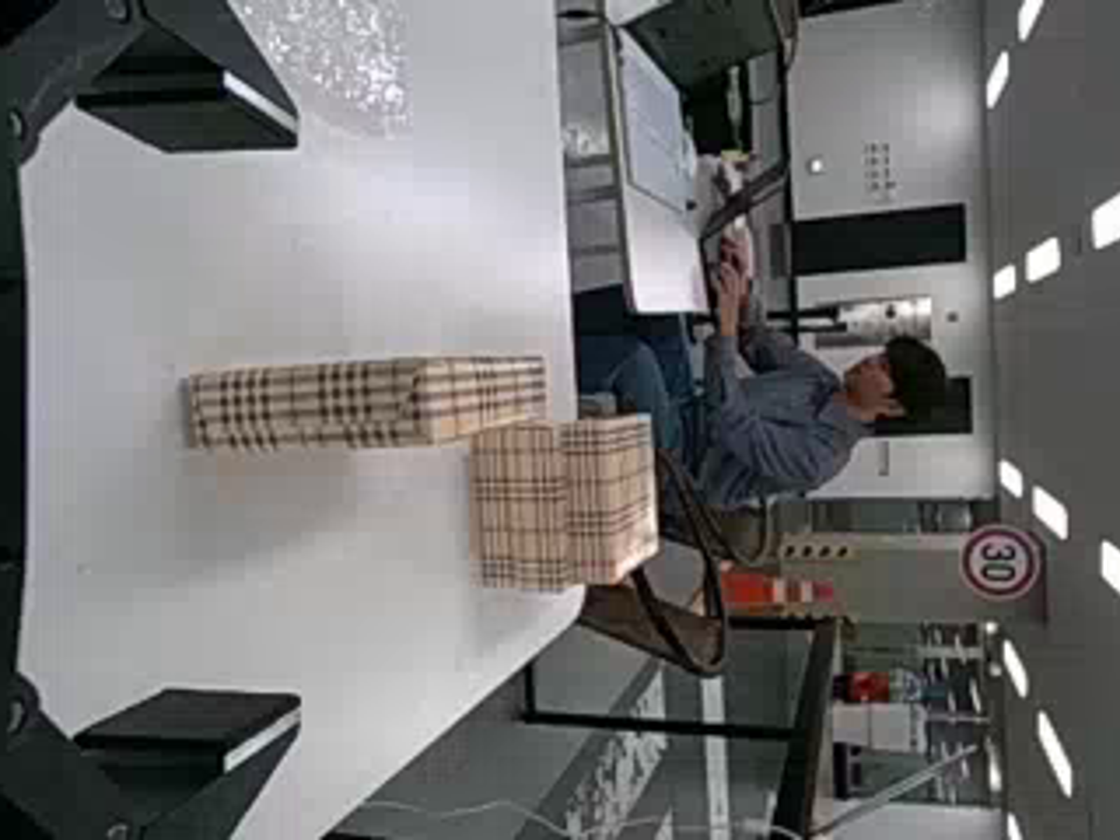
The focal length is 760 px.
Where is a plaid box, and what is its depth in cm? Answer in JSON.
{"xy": [400, 400], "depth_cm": 25.9}
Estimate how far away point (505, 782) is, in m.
2.101
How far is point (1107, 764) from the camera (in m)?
5.185
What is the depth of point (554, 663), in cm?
248.0
